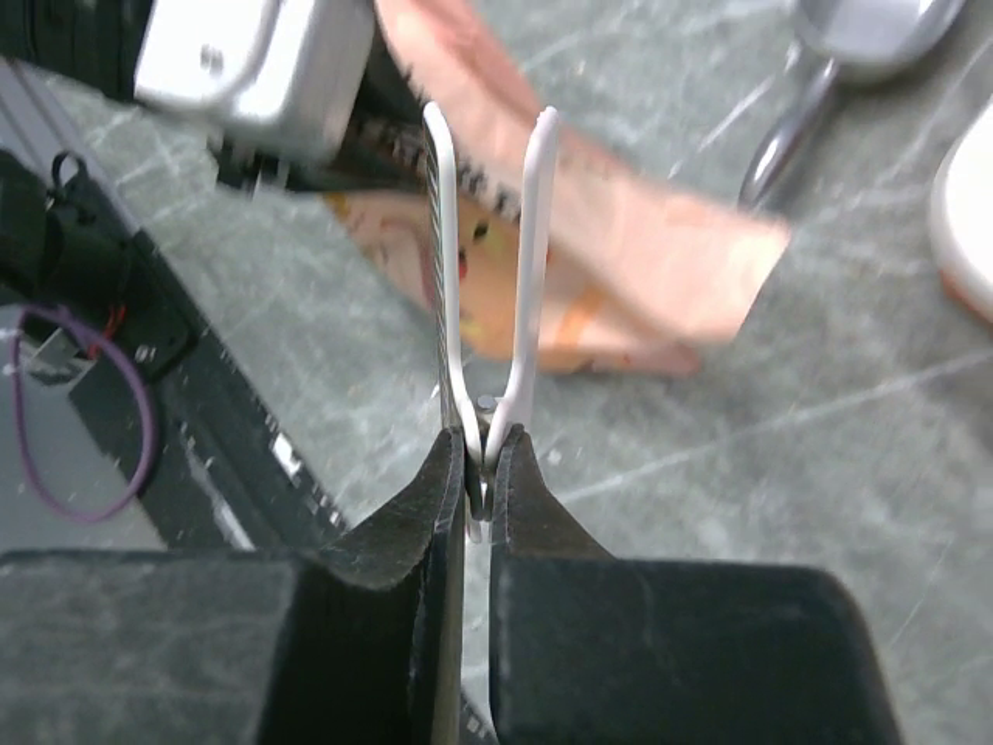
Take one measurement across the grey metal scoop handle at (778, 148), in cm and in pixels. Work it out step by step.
Real span ~ 9.9 cm
Edges: (738, 205), (838, 64)
Span in the image = sqrt((838 - 738)**2 + (205 - 64)**2) = 173 px
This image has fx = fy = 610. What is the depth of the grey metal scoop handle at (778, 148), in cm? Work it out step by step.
Distance from the camera = focal length * real span / span in the image = 610 * 9.9 / 173 = 34.9 cm
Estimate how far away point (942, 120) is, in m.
0.350
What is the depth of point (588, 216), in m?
0.234
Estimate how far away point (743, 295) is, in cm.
23.2
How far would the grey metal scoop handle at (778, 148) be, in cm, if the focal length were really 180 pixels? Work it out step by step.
Distance from the camera = focal length * real span / span in the image = 180 * 9.9 / 173 = 10.3 cm
